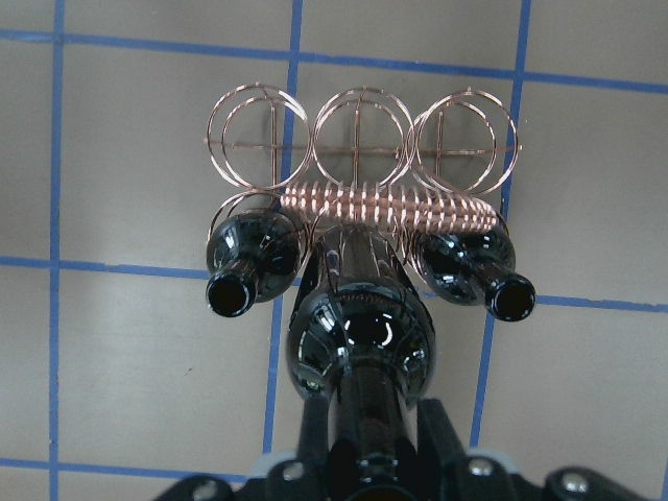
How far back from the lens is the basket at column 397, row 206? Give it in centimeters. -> I'd estimate 34.0 cm.
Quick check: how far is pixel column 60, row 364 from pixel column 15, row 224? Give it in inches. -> 6.3 in
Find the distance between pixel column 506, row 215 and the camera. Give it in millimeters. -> Somewhere near 522 mm.
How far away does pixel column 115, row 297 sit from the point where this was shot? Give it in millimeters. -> Roughly 528 mm from the viewpoint.
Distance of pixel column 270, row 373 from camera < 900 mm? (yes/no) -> Yes
